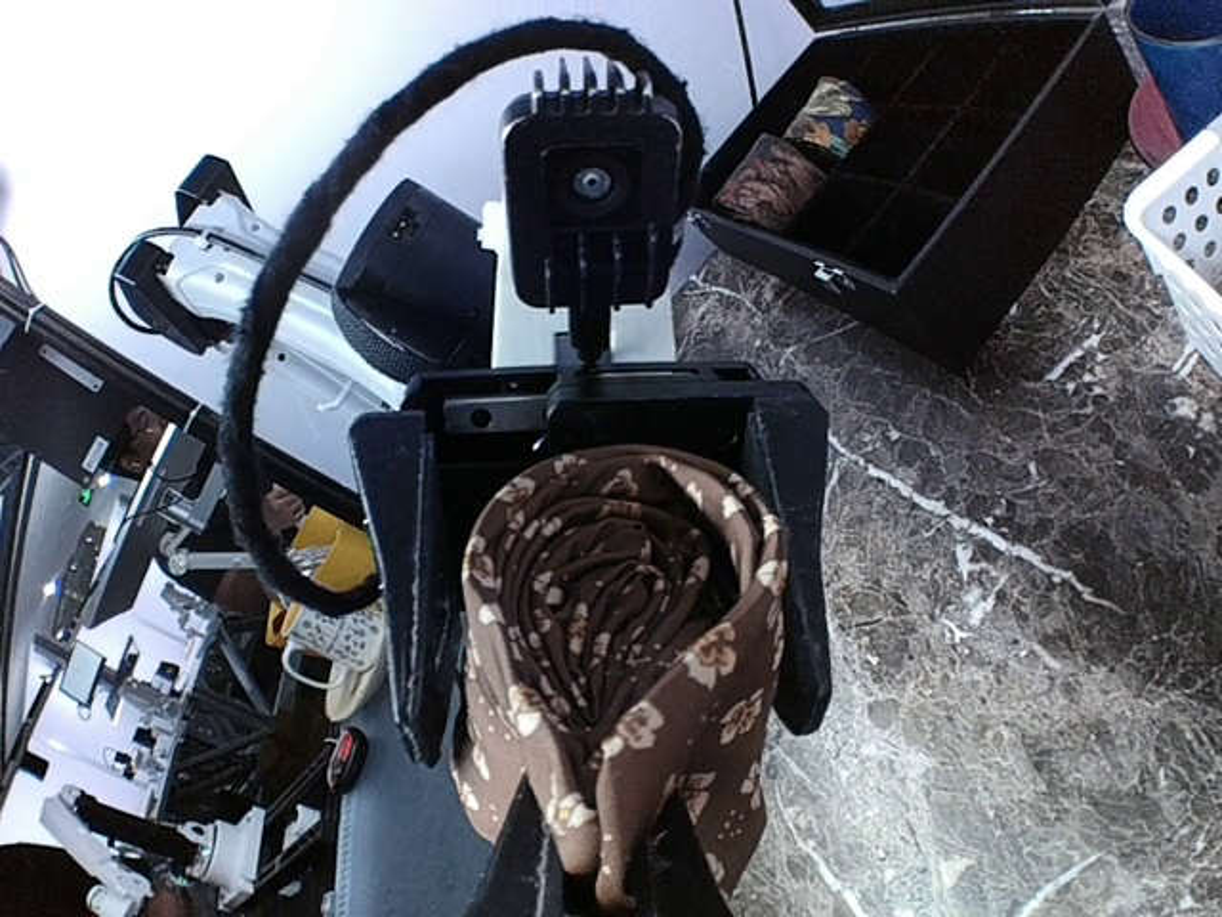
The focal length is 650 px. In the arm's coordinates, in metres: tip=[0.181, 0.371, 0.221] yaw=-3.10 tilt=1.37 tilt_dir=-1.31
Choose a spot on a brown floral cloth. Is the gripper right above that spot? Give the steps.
Brown floral cloth: at (625, 564)
Going straight down, the gripper lands at: (997, 860)
Gap right in the image ≈ 0.012 m, ignoring height (the point only appears left of the landing spot because of the viewpoint)
Gap up in the image ≈ 0.038 m
Image right, in the arm's axes = (cos(yaw), sin(yaw)) = (cos(-3.10), sin(-3.10)) = (-0.999, -0.042)
Image up, in the arm's axes = (-sin(yaw), cos(yaw)) = (0.042, -0.999)
Move = gap right · image right + gap up · image up = 0.012 · (-0.999, -0.042) + 0.038 · (0.042, -0.999) = (-0.010, -0.038) m
Target = tip + move = (0.181, 0.371) + (-0.010, -0.038) = (0.171, 0.333) m
Distance to move = √((-0.010)² + (-0.038)²) = 0.039 m
Lined up (within 0.02 m)? 0.039 ≥ 0.02, so no
